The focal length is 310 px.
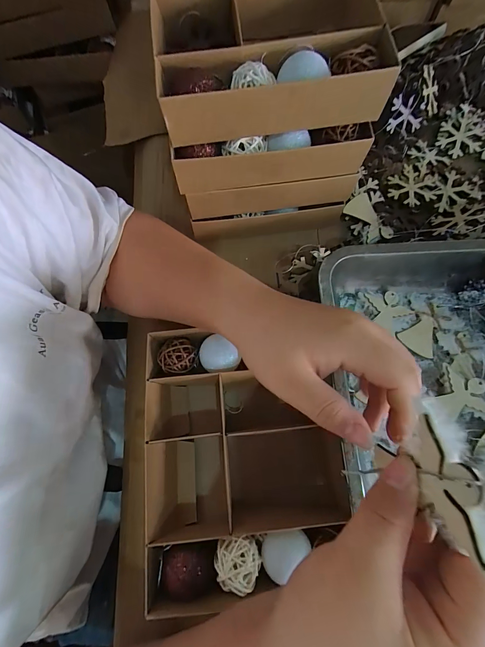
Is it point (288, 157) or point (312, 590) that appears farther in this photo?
point (288, 157)

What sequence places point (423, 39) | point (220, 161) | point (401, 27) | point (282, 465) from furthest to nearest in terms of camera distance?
point (401, 27)
point (423, 39)
point (282, 465)
point (220, 161)

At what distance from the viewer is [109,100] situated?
1.415 feet

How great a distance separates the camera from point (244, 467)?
0.273 m

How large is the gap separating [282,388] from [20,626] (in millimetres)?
228

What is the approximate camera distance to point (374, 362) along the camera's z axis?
162 millimetres

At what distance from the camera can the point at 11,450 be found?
0.197 meters

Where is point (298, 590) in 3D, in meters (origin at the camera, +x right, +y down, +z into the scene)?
(0.025, 0.118, 0.136)

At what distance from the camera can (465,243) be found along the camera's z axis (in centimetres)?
29.6

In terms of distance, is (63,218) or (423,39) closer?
(63,218)

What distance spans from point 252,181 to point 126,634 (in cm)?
39.0

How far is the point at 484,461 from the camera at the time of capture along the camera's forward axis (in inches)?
10.17

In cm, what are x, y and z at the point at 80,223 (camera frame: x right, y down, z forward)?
(-12.4, -7.6, 23.4)

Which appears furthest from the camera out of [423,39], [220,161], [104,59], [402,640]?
[104,59]

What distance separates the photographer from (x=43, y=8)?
441 millimetres

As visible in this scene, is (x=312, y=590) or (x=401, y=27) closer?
(x=312, y=590)

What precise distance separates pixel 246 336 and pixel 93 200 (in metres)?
0.178

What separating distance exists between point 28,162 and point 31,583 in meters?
0.282

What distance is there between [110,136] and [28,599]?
1.642 feet

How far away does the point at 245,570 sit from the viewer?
0.717 feet

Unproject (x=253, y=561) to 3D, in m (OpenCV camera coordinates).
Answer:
(0.008, 0.173, 0.222)

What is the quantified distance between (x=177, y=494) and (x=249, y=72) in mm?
324

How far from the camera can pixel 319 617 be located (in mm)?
126
